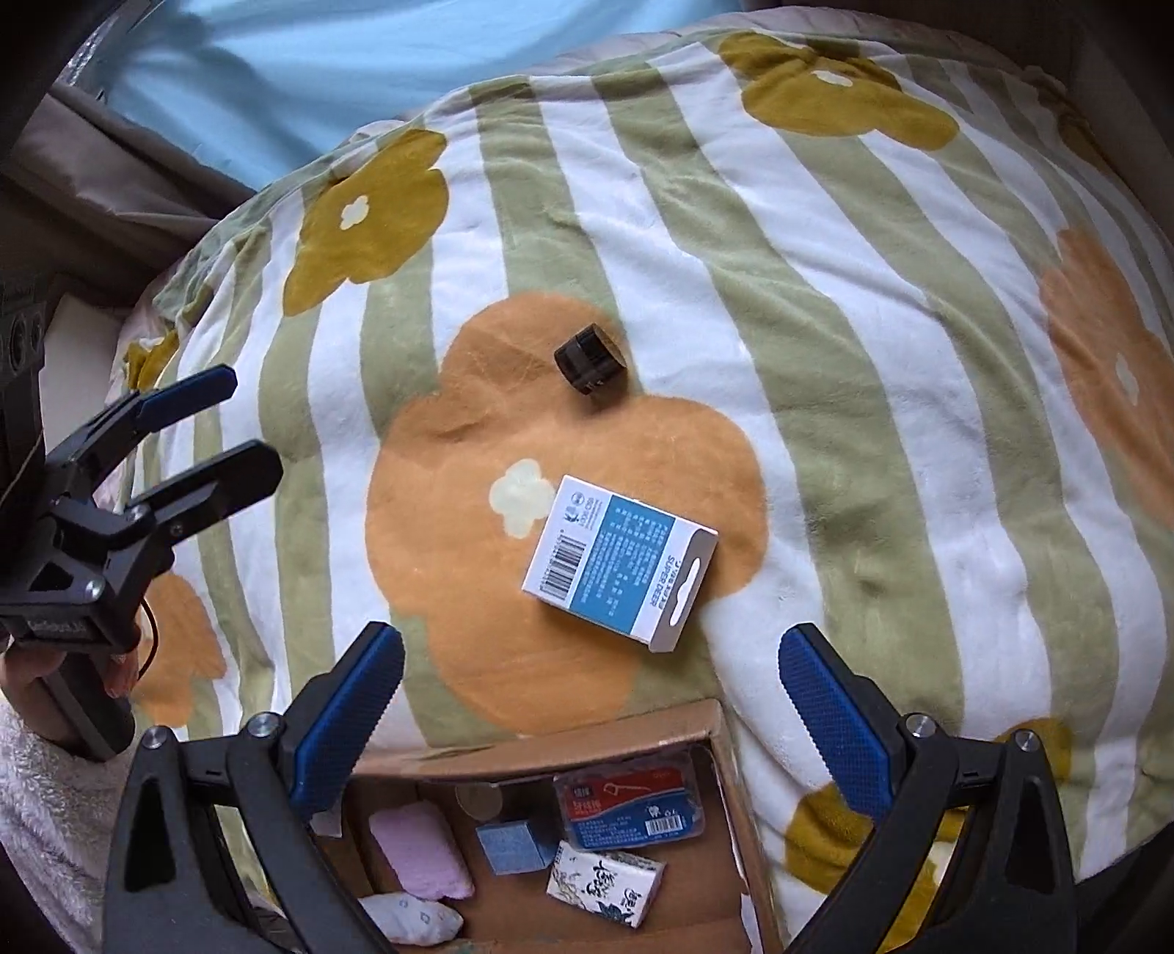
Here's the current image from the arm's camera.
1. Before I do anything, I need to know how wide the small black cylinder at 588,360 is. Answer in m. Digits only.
0.035
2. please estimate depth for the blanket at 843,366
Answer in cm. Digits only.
21.9
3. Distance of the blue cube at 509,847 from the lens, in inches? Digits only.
8.0
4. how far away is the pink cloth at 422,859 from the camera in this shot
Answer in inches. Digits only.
8.6
